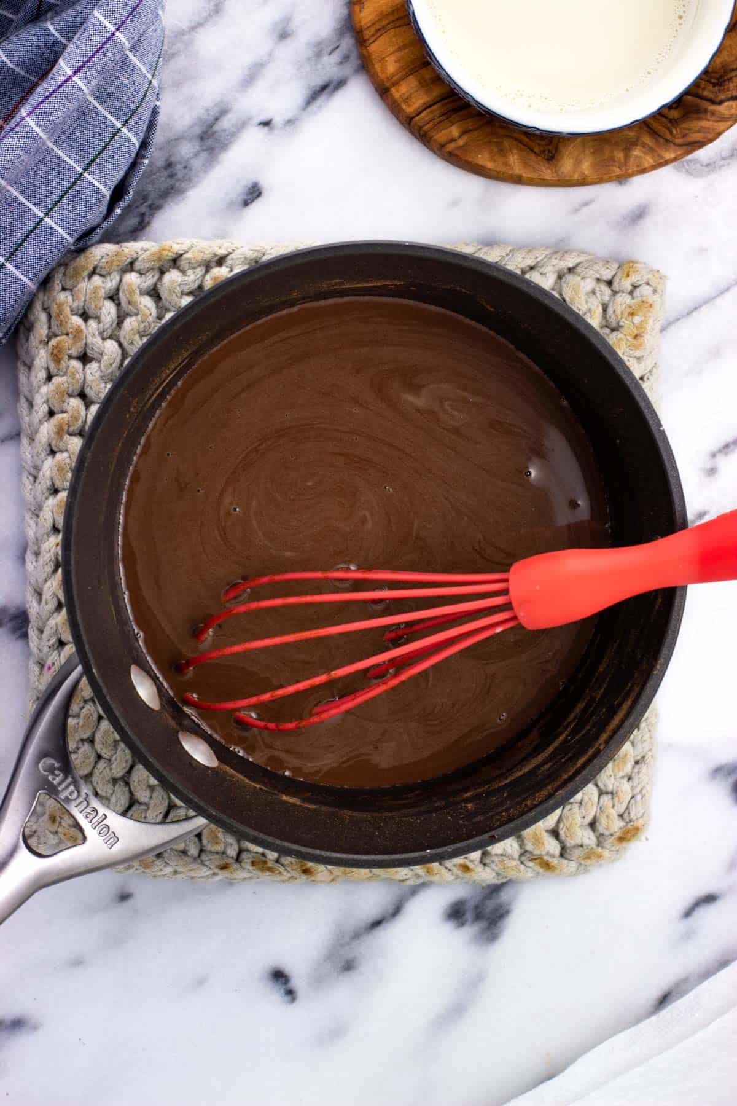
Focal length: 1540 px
How wide is the melted chocolate located at column 357, row 497 from the gripper's point of view?

15.8 centimetres wide.

Range to the knitted trivet located at column 53, row 438?

Estimated at 54.1 centimetres.

What is the distance between the knitted trivet located at column 53, row 438 and the melted chocolate located at column 357, row 497, measured point to point?

Around 11.7 centimetres.

How far into the scene is the melted chocolate located at column 357, row 497, counting from the camera?

Depth: 49.9 centimetres.

